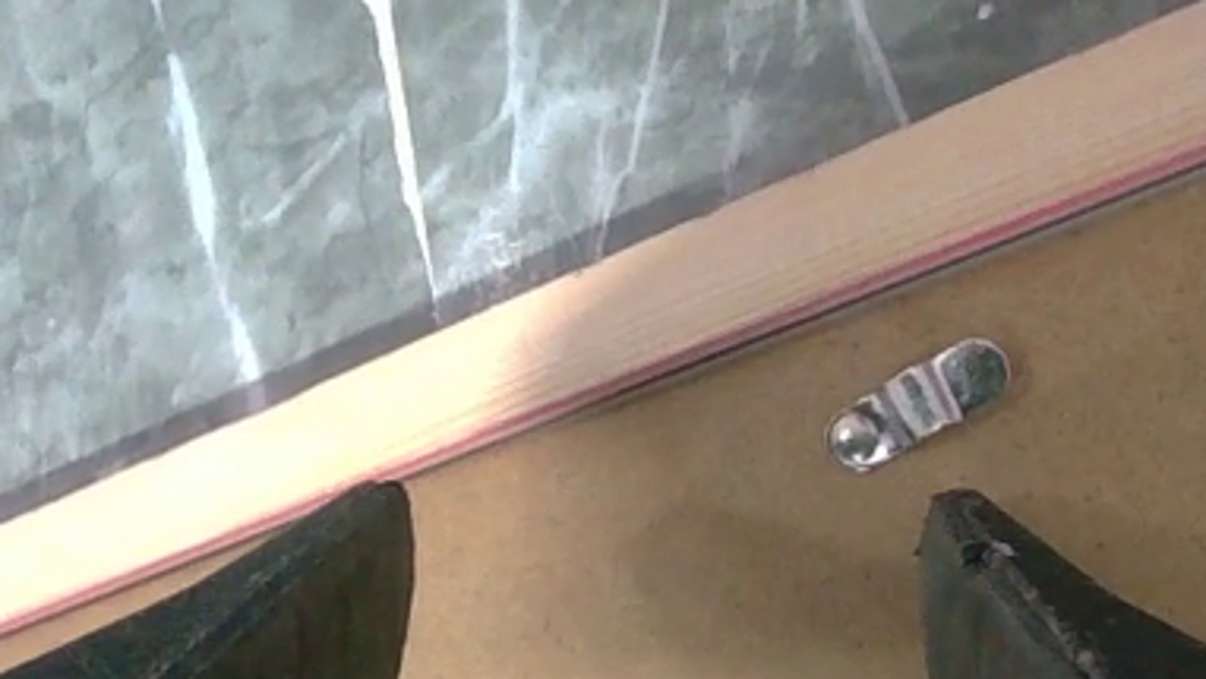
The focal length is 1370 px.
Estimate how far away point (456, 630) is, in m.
0.18
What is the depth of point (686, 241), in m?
0.16
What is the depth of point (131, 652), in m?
0.10
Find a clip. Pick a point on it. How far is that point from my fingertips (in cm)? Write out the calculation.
Where the fingertips would meet: pixel (666, 520), depth ≈ 14.9 cm
Clip: pixel (917, 402), depth ≈ 15.8 cm
Forward = object depth - fingertip depth = 15.8 - 14.9 = 0.9 cm
Right of the fingertips ≈ 2.8 cm
Down from the fingertips ≈ -1.2 cm
Distance = √(forward² + right² + down²) = √(0.9² + 2.8² + (-1.2)²) = 3.2 cm
